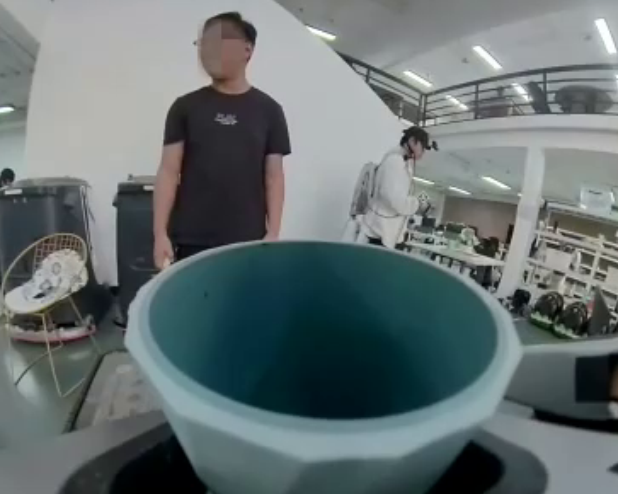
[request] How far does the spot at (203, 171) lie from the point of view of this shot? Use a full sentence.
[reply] Along the camera's viewing axis, the spot at (203, 171) is 0.91 m out.
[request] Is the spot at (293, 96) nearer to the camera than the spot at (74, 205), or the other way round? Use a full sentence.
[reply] Between the spot at (74, 205) and the spot at (293, 96), the one that comes first in depth is the spot at (74, 205).
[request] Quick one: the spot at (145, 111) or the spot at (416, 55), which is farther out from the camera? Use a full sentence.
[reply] In this photo, of the spot at (416, 55) and the spot at (145, 111), the more distant one is the spot at (416, 55).
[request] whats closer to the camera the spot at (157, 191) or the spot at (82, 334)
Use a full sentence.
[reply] Weighing the spot at (157, 191) against the spot at (82, 334) for camera distance, the nearer is the spot at (157, 191).
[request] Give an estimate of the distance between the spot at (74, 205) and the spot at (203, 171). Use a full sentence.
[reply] Between the spot at (74, 205) and the spot at (203, 171), the distance is 1.16 m.
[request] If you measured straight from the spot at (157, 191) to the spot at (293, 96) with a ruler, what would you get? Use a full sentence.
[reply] A straight line from the spot at (157, 191) to the spot at (293, 96) would be 1.96 m long.
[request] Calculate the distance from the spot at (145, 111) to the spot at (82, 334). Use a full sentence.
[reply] The distance of the spot at (145, 111) from the spot at (82, 334) is about 1.74 m.
